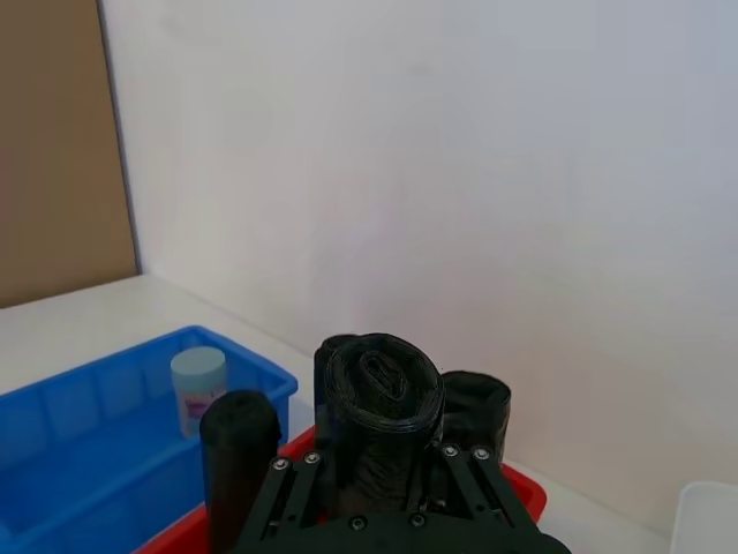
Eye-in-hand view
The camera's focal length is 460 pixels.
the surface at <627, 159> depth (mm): 315
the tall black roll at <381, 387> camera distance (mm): 143
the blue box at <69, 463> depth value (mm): 407
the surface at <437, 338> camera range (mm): 464
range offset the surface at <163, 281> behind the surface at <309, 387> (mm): 255
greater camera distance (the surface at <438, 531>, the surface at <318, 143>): surface at <318, 143>
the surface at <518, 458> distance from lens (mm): 440
